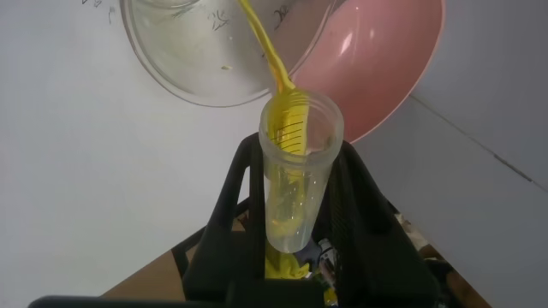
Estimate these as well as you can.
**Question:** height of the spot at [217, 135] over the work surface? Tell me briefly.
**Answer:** The spot at [217, 135] is 0.0 cm above the work surface.

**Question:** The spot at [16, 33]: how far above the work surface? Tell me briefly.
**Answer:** Measured up from the work surface, the spot at [16, 33] is at 0.0 cm.

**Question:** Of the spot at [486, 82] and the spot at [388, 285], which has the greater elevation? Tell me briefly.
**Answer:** The one that's higher is the spot at [388, 285].

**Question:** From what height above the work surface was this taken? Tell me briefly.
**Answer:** The camera is 19.9 cm above the work surface.

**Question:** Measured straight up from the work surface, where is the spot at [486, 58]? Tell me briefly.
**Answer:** Measured up from the work surface, the spot at [486, 58] is at 8.7 cm.

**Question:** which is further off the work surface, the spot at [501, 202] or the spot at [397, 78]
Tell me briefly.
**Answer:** The one that's higher is the spot at [501, 202].

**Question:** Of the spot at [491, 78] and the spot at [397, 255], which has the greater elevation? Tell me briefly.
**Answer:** Of the spot at [491, 78] and the spot at [397, 255], the spot at [397, 255] is higher.

